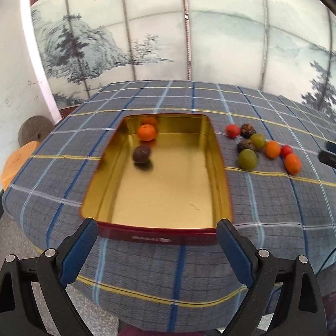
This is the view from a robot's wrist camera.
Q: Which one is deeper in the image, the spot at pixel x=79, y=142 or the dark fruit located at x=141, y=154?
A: The spot at pixel x=79, y=142.
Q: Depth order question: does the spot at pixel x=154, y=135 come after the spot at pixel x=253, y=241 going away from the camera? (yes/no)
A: Yes.
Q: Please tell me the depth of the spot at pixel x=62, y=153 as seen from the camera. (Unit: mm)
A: 323 mm.
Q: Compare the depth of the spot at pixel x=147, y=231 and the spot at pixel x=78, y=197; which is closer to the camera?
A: The spot at pixel x=147, y=231.
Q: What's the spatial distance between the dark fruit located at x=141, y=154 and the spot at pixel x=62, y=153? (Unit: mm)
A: 219 mm.
